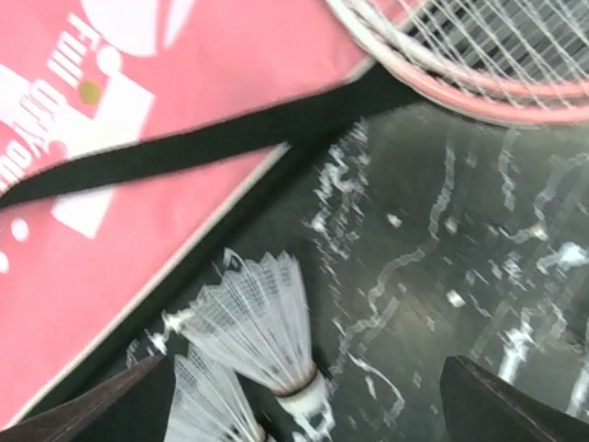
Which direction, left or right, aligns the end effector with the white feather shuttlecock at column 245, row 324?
left
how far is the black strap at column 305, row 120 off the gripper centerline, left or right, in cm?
left by 0.2
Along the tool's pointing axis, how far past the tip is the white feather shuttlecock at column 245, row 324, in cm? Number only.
7.4
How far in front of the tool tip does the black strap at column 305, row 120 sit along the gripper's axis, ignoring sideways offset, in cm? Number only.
14.0
